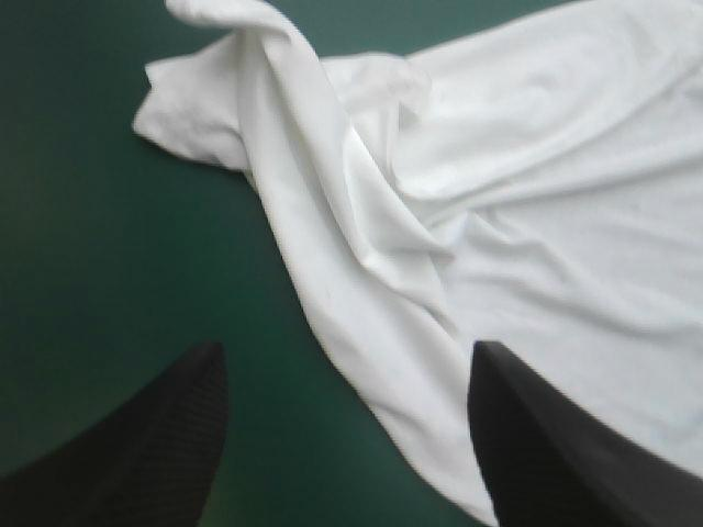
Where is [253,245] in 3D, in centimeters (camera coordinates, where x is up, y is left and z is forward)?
(-0.6, 5.9, 33.9)

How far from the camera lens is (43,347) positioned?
12.67 inches

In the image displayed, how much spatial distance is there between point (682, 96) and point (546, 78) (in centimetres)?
9.3

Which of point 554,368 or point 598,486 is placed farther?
point 554,368

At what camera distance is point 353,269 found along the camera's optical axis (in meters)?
0.336

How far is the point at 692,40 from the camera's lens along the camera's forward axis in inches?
14.92

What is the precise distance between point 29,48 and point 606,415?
0.432 meters

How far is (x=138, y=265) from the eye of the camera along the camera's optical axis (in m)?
0.334

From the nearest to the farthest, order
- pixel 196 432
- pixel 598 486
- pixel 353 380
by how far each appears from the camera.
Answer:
pixel 598 486, pixel 196 432, pixel 353 380

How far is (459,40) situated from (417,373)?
225mm

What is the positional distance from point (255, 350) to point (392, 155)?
0.151m

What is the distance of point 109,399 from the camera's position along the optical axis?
0.316m

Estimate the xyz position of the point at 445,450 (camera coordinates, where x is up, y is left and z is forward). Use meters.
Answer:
(-0.124, -0.057, 0.315)

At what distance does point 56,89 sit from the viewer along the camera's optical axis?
356 millimetres

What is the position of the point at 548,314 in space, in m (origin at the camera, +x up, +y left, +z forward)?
(-0.048, -0.125, 0.339)

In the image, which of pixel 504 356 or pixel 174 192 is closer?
pixel 504 356

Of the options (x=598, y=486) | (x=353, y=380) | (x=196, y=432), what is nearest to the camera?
(x=598, y=486)

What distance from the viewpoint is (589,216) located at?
1.155 feet

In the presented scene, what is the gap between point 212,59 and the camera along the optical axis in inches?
13.64

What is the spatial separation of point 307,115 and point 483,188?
0.122 meters

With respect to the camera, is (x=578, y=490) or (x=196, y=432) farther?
(x=196, y=432)

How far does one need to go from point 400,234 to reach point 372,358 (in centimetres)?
7.8

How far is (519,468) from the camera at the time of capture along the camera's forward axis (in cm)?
9.2
